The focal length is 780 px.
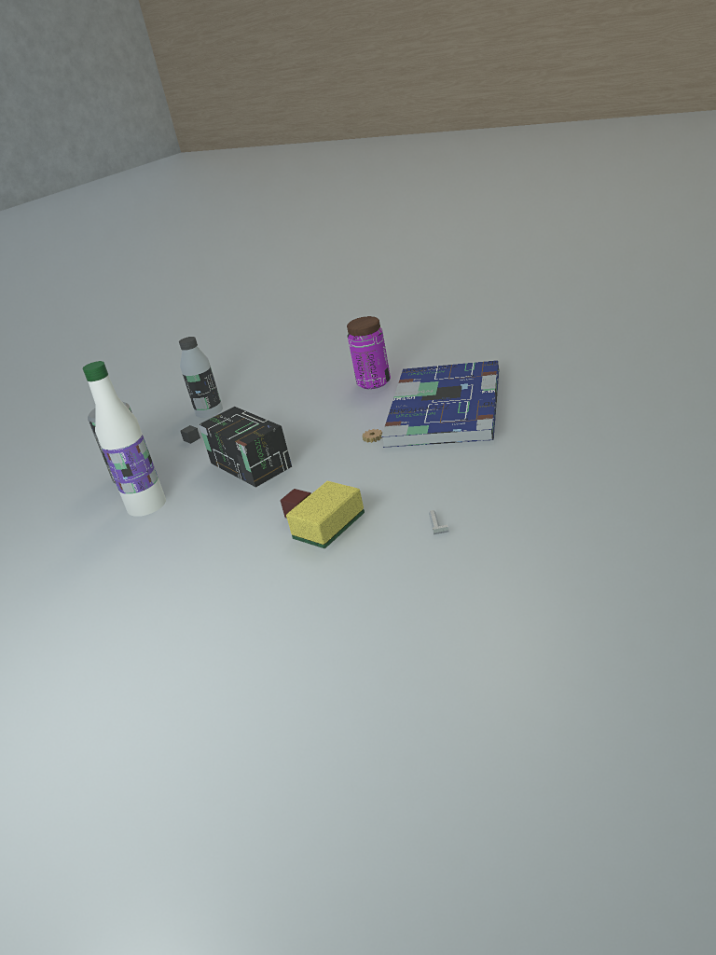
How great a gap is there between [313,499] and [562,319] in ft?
2.423

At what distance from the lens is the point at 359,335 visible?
134.0 cm

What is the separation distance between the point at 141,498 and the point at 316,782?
0.580 m

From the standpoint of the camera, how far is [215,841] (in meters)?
0.667

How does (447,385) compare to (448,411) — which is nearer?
(448,411)

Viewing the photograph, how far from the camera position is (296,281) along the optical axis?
6.753 feet

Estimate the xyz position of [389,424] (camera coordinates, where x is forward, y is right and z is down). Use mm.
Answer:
(1224, 49, -83)

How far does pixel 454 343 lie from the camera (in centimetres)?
150.5

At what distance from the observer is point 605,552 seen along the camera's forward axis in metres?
0.898

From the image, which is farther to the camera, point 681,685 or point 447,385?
point 447,385

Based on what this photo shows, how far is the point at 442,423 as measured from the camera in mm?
1195

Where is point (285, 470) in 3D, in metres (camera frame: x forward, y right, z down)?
(1.199, -0.111, -0.011)

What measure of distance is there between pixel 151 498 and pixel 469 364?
0.589 metres

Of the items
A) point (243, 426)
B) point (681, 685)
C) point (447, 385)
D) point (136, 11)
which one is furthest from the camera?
point (136, 11)

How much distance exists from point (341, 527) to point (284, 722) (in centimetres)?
31.3

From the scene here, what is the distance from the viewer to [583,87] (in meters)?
3.272

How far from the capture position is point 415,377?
1359mm
